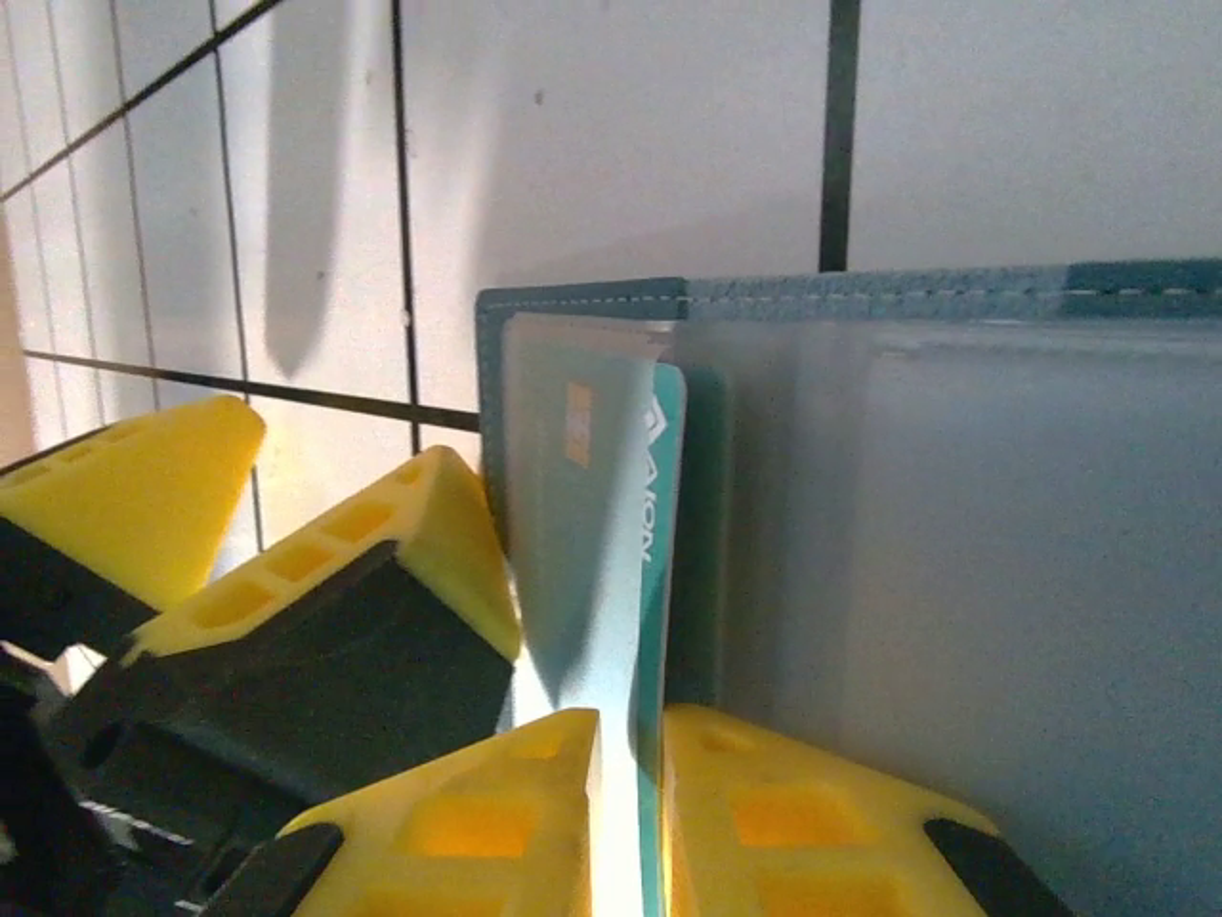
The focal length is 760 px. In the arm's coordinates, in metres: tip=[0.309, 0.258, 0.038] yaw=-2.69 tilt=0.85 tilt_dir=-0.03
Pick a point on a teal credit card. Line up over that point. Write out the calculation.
Teal credit card: pixel (608, 497)
Where the gripper would land: (728, 695)
Error right in the image ~ -0.016 m
Error up in the image ~ 0.028 m
Image right, in the arm's axes = (cos(yaw), sin(yaw)) = (cos(-2.69), sin(-2.69)) = (-0.900, -0.436)
Image up, in the arm's axes = (-sin(yaw), cos(yaw)) = (0.436, -0.900)
Move = error right * image right + error up * image up = -0.016 * (-0.900, -0.436) + 0.028 * (0.436, -0.900) = (0.027, -0.018) m
Goal = tip + move = (0.309, 0.258) + (0.027, -0.018) = (0.336, 0.240) m
Distance to move = sqrt(0.027**2 + (-0.018)**2) = 0.032 m
Lined up before moving (within 0.02 m)? 0.032 >= 0.02, so no
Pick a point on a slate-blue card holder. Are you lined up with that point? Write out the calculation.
Slate-blue card holder: pixel (955, 575)
Where the gripper would land: (728, 695)
Error right in the image ~ 0.031 m
Error up in the image ~ 0.023 m
Image right, in the arm's axes = (cos(yaw), sin(yaw)) = (cos(-2.69), sin(-2.69)) = (-0.900, -0.436)
Image up, in the arm's axes = (-sin(yaw), cos(yaw)) = (0.436, -0.900)
Move = error right * image right + error up * image up = 0.031 * (-0.900, -0.436) + 0.023 * (0.436, -0.900) = (-0.018, -0.034) m
Goal = tip + move = (0.309, 0.258) + (-0.018, -0.034) = (0.291, 0.224) m
Distance to move = sqrt((-0.018)**2 + (-0.034)**2) = 0.038 m
Lined up (within 0.02 m)? 0.038 >= 0.02, so no
